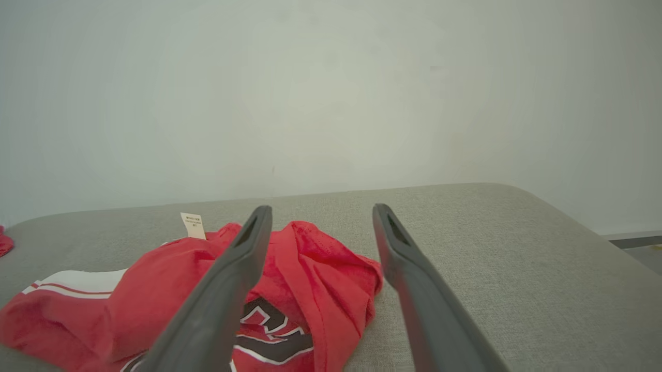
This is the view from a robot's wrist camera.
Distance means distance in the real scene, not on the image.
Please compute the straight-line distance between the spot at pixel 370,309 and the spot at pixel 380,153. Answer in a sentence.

They're about 0.479 m apart.

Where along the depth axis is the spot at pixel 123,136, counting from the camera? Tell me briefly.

0.615 m or so.

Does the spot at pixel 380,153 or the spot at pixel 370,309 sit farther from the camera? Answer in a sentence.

The spot at pixel 380,153 is more distant.

